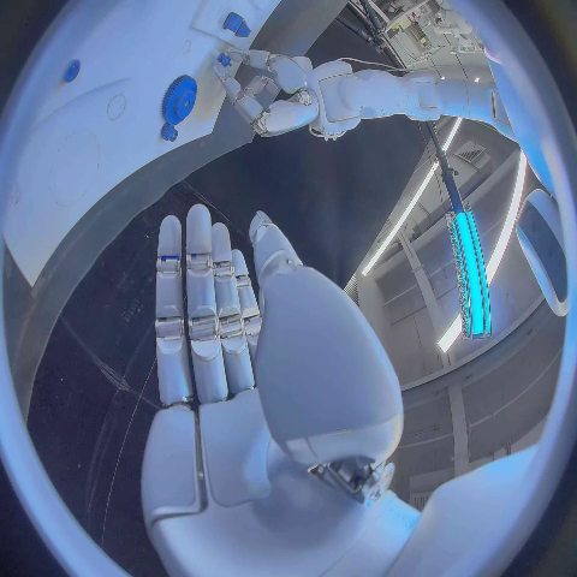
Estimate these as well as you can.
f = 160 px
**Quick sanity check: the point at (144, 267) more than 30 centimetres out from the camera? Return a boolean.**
True

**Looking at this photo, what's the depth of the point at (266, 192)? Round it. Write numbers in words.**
Eighty-three centimetres

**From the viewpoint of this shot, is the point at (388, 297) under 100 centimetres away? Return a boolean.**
False

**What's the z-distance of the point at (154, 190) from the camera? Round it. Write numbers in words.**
Twenty-two centimetres

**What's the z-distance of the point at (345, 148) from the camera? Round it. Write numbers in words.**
Seventy centimetres

